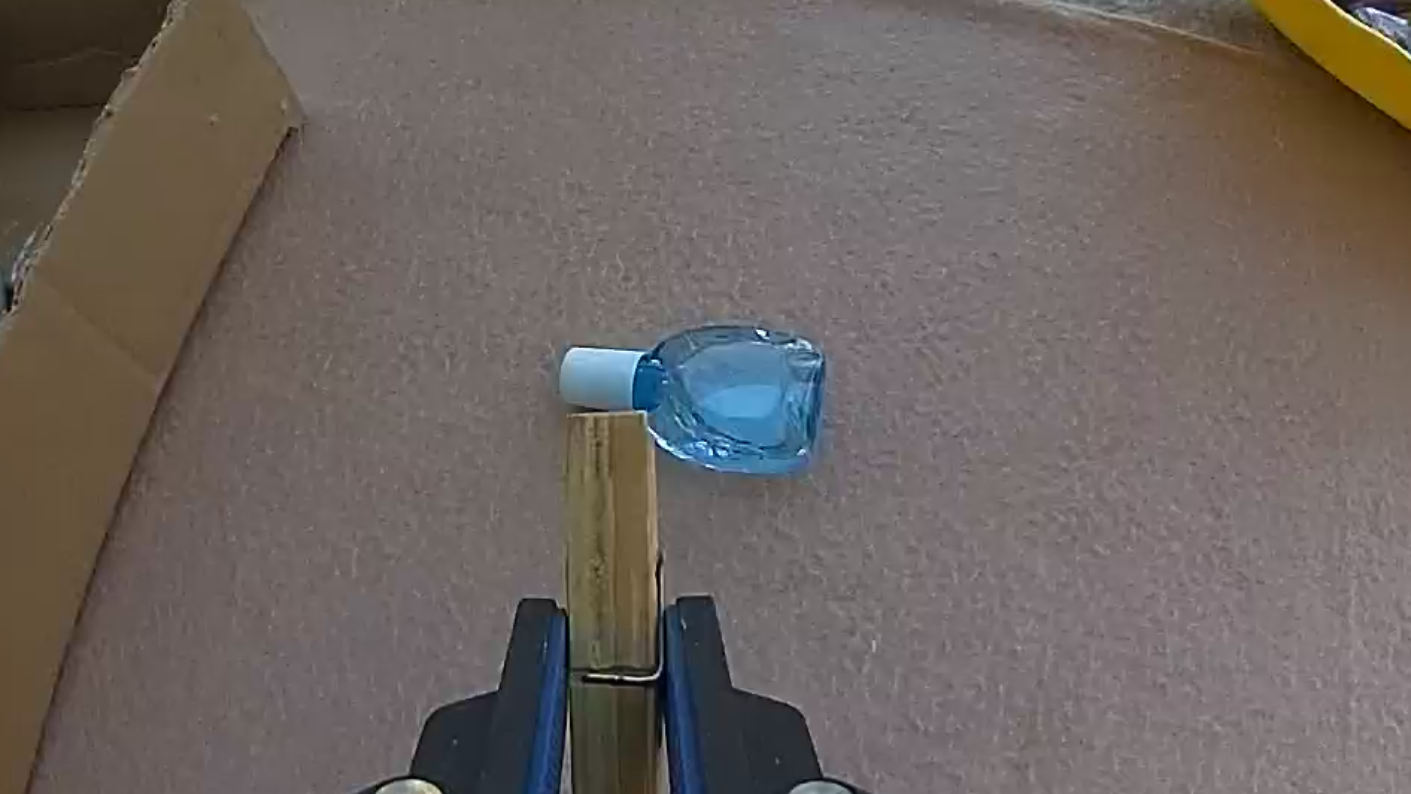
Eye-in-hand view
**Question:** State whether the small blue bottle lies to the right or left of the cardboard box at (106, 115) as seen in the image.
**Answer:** right

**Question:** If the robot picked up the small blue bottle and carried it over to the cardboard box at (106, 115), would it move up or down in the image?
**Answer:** up

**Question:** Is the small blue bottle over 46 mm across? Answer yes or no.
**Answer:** no

